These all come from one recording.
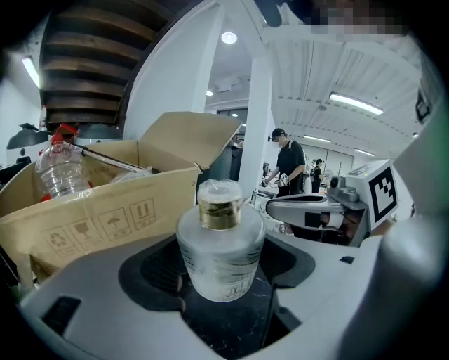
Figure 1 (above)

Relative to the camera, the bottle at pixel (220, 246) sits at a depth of 6 cm.
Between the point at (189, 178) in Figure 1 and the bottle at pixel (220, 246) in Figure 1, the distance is 23 cm.
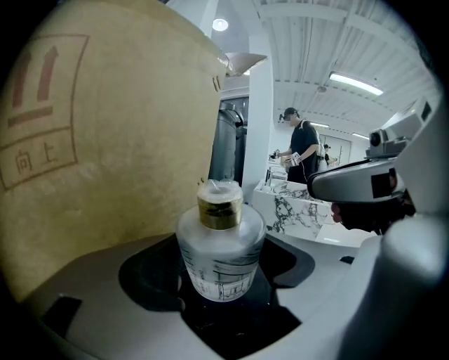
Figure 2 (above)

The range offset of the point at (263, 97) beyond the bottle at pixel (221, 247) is 84 cm.
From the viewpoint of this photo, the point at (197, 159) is 12 cm away.
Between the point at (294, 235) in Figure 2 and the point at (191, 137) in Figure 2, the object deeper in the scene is the point at (294, 235) in Figure 2.
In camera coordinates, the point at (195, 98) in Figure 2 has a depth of 8 cm.
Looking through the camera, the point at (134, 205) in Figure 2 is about 7 cm away.
